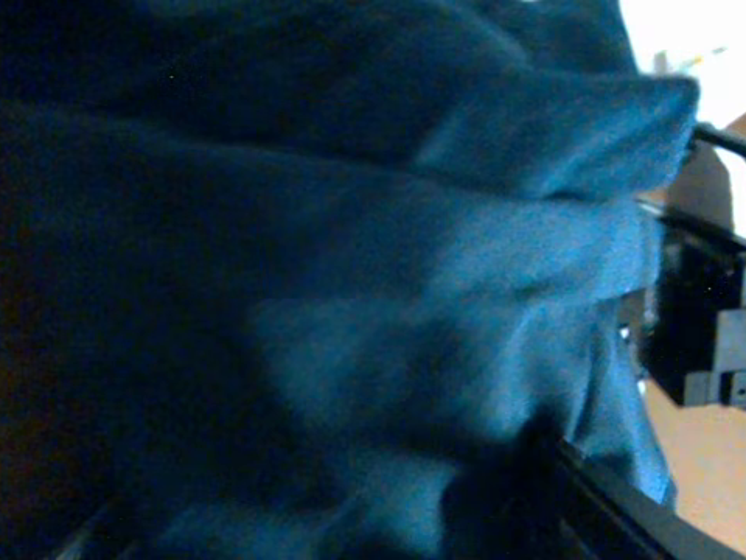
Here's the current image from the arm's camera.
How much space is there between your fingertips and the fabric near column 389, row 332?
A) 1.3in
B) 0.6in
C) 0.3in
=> A)
